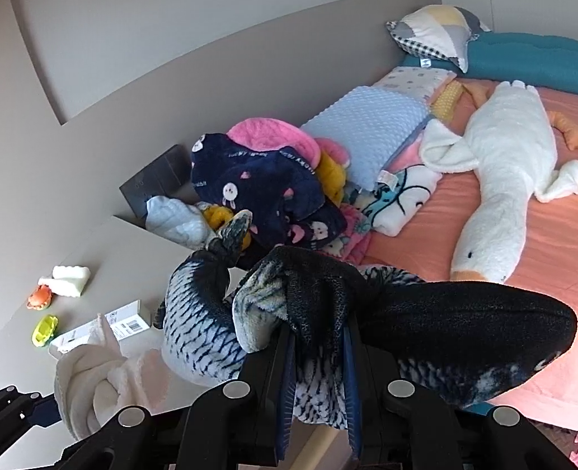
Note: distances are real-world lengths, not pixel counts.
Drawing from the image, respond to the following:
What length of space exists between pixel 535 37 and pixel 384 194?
139.9 cm

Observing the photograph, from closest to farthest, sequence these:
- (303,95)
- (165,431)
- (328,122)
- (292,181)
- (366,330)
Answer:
(165,431), (366,330), (292,181), (328,122), (303,95)

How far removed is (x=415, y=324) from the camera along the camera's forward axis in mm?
112

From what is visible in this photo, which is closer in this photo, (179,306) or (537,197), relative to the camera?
(179,306)

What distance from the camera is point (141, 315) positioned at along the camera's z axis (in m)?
0.37

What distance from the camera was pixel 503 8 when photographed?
1.72 metres

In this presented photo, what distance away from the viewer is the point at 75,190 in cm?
58.0

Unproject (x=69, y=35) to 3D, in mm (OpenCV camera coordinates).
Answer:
(-435, -381, 481)

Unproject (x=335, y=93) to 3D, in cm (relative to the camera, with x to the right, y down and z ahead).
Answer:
(16.1, -51.3, 116.8)

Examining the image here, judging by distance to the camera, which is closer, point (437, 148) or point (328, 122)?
point (437, 148)

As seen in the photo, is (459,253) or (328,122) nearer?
(459,253)

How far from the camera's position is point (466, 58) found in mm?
1298

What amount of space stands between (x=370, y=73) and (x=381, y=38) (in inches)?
8.45

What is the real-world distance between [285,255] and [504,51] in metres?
1.71

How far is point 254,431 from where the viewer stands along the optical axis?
66mm

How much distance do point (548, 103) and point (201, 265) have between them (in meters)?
1.51

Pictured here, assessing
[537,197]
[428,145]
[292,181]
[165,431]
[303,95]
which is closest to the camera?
[165,431]

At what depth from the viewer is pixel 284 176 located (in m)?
0.59

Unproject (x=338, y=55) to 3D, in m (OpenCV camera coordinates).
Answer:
(0.171, -0.660, 1.134)

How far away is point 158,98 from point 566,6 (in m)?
2.65

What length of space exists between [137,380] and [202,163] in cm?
58.2

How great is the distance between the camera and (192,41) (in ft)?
2.30

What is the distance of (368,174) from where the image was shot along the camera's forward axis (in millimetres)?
760
